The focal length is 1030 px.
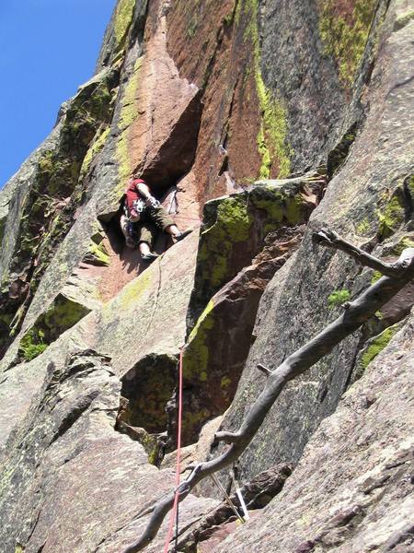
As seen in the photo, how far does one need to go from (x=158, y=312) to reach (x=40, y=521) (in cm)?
635

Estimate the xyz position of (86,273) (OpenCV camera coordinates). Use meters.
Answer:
(-2.45, -0.07, 21.02)

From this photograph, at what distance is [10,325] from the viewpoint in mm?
24828

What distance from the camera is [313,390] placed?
834cm

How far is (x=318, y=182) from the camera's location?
1261cm

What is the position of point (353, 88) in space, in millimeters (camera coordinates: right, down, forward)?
(1762, -2248, 12344)

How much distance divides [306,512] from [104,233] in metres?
17.0

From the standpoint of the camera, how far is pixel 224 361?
493 inches

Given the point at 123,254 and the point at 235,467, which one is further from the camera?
the point at 123,254

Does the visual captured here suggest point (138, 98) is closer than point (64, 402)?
No

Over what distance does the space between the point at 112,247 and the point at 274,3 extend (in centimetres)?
635

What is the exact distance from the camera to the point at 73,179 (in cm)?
2727

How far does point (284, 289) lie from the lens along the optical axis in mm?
10055

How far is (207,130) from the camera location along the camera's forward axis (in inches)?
832

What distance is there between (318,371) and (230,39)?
1381 cm

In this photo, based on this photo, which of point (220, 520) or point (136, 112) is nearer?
point (220, 520)

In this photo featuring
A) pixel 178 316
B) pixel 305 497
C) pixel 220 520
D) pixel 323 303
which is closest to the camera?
pixel 305 497

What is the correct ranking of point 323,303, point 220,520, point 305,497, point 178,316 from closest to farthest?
point 305,497 < point 220,520 < point 323,303 < point 178,316

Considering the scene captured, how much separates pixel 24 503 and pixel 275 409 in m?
3.47

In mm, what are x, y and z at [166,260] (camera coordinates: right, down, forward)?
(-724, -285, 18172)

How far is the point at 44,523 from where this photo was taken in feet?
32.6

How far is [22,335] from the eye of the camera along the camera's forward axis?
20938 mm

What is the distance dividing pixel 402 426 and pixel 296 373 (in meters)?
1.36
